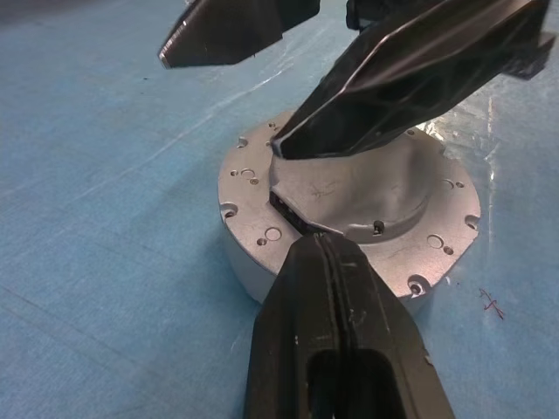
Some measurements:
the spot at pixel column 37, row 402 camera range	111 millimetres
the spot at pixel column 465, row 185 camera depth	128 millimetres
the spot at pixel column 197, row 260 range from camera	152 millimetres
Distance (the spot at pixel column 465, row 185, the spot at pixel column 197, row 260)	113 millimetres
the spot at pixel column 189, row 150 range from camera	206 millimetres
viewer distance to the spot at pixel column 221, row 111	239 millimetres
the spot at pixel column 249, row 35 depth value	122 millimetres
the spot at pixel column 558, row 124 distance from viewpoint	253 millimetres
